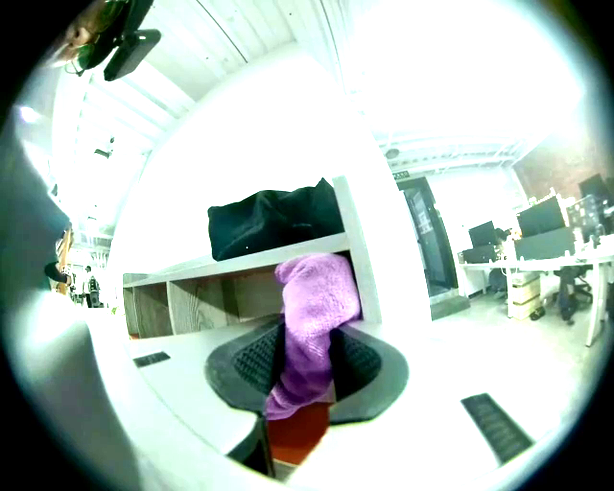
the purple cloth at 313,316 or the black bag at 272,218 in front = the purple cloth
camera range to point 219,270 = 0.125 m
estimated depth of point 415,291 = 0.177 m
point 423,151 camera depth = 1.913 m
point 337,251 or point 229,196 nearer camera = point 337,251
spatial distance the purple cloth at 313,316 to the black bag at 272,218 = 0.092 m
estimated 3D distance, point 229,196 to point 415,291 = 0.433 m
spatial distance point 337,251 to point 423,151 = 3.195 m
